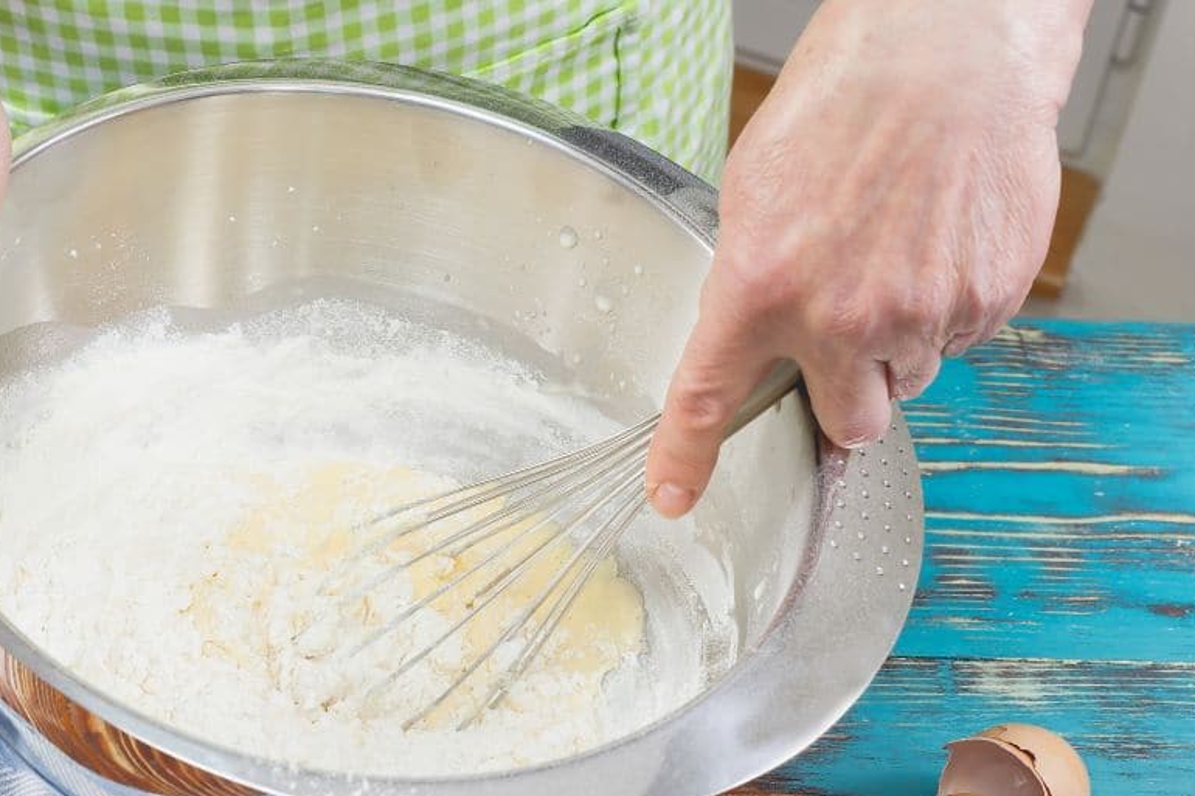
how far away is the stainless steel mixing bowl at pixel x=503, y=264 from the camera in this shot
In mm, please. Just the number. 657
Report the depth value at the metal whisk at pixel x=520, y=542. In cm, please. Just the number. 63.9
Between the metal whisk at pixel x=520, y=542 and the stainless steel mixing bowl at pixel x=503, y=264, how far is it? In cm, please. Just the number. 8.3
